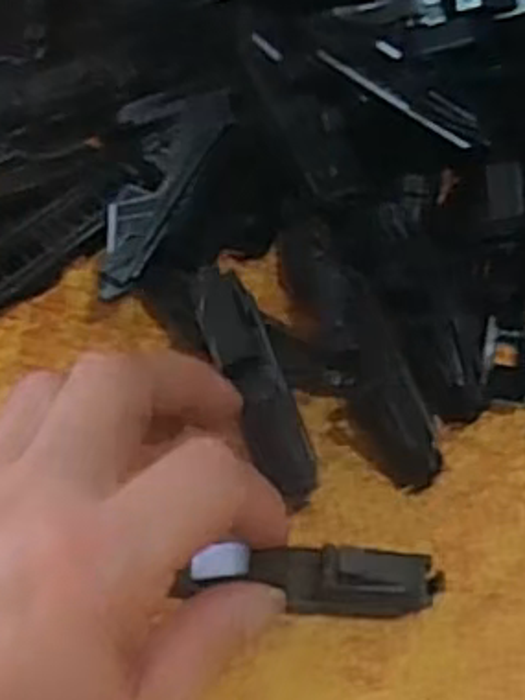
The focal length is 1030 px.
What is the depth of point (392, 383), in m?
0.321
